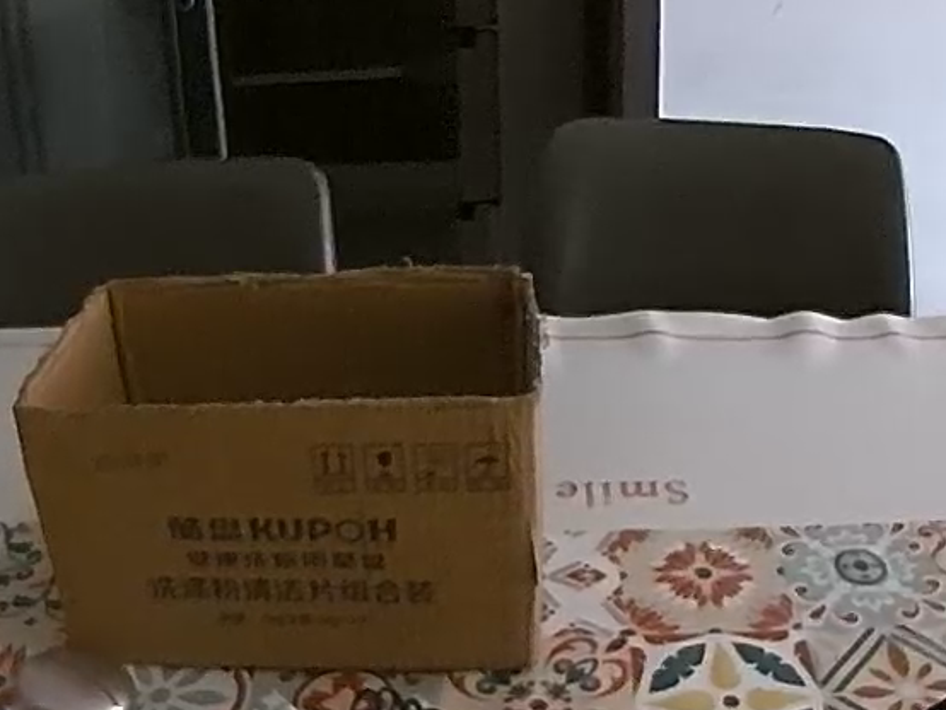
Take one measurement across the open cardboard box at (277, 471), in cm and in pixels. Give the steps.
True size ≈ 21.0 cm
Edges: (275, 273), (279, 670)
Apparent size = √((279 − 275)² + (670 − 273)²) = 397 px
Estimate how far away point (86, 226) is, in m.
0.927
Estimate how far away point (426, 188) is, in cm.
287.0
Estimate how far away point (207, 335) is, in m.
0.572
